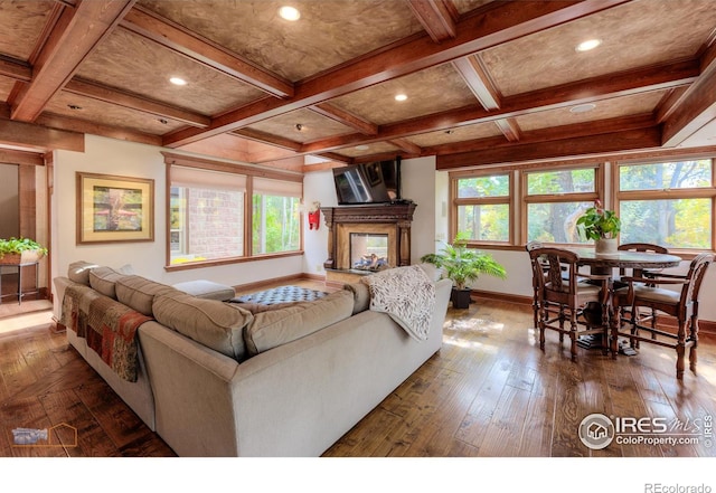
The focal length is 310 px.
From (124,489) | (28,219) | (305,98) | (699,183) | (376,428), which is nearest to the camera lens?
(124,489)

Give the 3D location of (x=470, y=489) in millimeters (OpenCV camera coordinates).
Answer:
(493, 1065, 1377)

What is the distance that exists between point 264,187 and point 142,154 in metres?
2.03

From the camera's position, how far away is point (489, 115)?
10.3ft

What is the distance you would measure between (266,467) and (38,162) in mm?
5895

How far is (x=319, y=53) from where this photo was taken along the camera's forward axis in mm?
2232

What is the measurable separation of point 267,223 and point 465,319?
4.06 m

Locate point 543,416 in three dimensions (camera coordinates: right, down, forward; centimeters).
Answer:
(119, 109, 201)

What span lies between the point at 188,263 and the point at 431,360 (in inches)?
156

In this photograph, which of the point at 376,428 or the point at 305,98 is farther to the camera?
the point at 305,98

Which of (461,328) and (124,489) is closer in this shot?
(124,489)

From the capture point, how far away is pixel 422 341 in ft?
8.39

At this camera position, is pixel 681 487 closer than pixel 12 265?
Yes

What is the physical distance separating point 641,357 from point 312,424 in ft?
10.2

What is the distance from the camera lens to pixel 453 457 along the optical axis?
1.66 meters

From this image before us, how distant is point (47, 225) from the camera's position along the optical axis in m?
4.78

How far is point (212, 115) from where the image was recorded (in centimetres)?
353

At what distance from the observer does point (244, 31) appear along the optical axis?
1978mm

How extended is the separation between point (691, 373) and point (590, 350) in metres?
0.68

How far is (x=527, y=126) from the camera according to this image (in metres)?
3.96

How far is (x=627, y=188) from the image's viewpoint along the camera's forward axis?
13.5 ft

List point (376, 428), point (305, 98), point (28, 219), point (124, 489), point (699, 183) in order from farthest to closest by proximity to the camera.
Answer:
point (28, 219) > point (699, 183) > point (305, 98) > point (376, 428) > point (124, 489)

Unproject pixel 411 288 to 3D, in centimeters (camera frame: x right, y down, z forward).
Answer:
(39, 31, 230)
